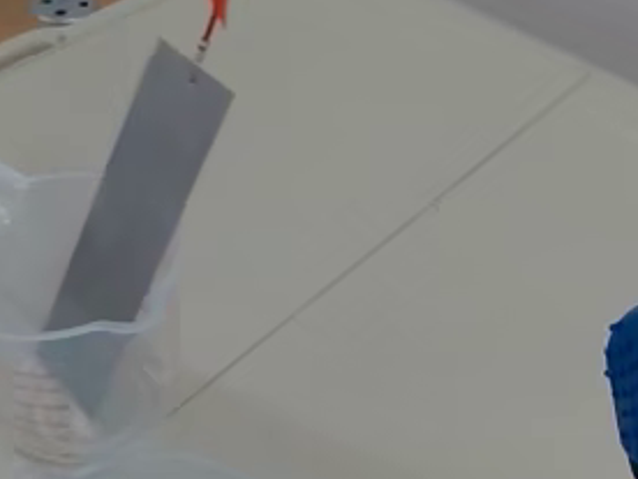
Question: Give me the depth of the point at (371, 220). Give it in centimetres. Tell me briefly.
Answer: Around 47.2 centimetres.

Question: When you look at this photo, can you tell me which of the two, the point at (616, 260) or the point at (128, 380), is positioned farther away from the camera that took it? Tell me briefly.
Answer: The point at (616, 260) is the farther one.

Question: Please report the distance between the lens and the point at (488, 308). Give it in centimetres. Tell me briefly.
Answer: Looks like 43.1 centimetres.

Question: Guess how far the point at (95, 165) is from the lens. Give it in centimetres. Tell me briefly.
Answer: Maybe 49.0 centimetres.

